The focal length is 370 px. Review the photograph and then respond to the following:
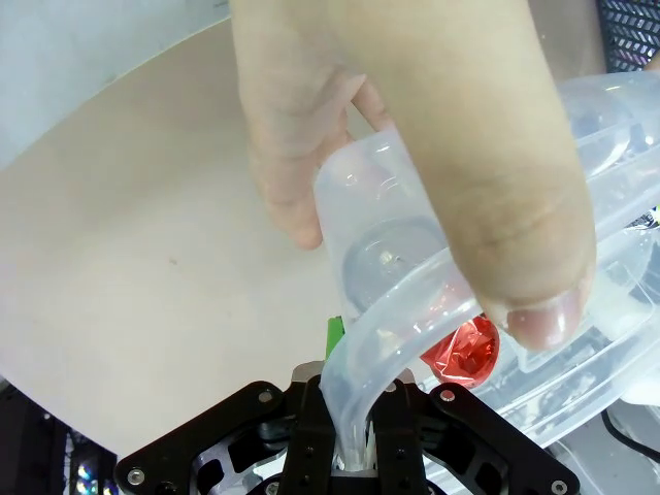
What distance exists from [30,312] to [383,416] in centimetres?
40.1

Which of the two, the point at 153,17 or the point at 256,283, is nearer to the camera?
the point at 153,17

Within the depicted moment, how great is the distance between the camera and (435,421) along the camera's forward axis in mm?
100

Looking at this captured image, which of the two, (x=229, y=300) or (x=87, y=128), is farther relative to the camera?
(x=229, y=300)

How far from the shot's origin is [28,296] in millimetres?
299

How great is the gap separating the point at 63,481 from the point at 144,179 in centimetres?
155.5

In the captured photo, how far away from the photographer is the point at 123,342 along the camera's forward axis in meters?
0.369

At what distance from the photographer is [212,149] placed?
293 millimetres

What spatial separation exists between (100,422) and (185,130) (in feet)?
1.417

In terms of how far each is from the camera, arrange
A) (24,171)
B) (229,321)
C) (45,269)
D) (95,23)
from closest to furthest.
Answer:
1. (95,23)
2. (24,171)
3. (45,269)
4. (229,321)

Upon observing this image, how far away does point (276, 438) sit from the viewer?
10.2 centimetres

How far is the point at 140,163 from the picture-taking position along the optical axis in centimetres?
27.9

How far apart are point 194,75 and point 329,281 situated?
0.826ft

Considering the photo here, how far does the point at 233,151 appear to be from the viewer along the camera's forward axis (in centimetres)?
30.0

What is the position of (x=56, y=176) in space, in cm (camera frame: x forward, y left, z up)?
(25.6, 23.5, 6.5)

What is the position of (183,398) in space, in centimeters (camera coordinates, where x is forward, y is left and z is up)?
(44.8, 19.6, -19.4)

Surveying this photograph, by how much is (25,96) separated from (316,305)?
0.368 metres

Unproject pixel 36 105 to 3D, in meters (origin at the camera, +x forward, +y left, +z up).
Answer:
(0.220, 0.239, 0.120)

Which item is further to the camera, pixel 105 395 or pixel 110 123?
pixel 105 395

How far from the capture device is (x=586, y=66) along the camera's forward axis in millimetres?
355

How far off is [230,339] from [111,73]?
305 millimetres

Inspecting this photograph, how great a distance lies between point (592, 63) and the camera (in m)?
0.354

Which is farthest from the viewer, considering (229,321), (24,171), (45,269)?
(229,321)
